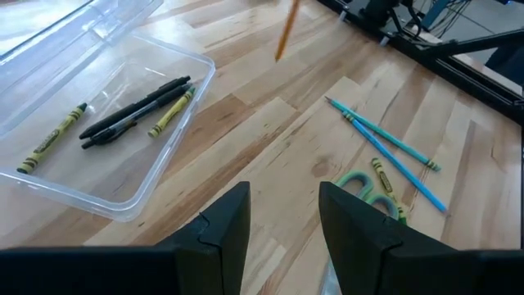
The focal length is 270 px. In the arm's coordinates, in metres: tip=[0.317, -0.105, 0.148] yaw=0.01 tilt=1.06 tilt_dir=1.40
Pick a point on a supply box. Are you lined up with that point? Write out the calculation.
Supply box: pixel (123, 197)
Where the gripper would land if lowered vertically: (221, 280)
Gap right in the picture ≈ -0.096 m
Gap up in the picture ≈ 0.062 m
Picture right, in the arm's axes = (cos(yaw), sin(yaw)) = (cos(0.01), sin(0.01)) = (1.000, 0.010)
Picture up, in the arm's axes = (-sin(yaw), cos(yaw)) = (-0.010, 1.000)
Move = gap right × picture right + gap up × picture up = -0.096 × (1.000, 0.010) + 0.062 × (-0.010, 1.000) = (-0.097, 0.061) m
Goal = tip + move = (0.317, -0.105) + (-0.097, 0.061) = (0.220, -0.044) m
Distance to move = √((-0.097)² + 0.061²) = 0.115 m
Lined up (within 0.02 m)? 0.115 ≥ 0.02, so no
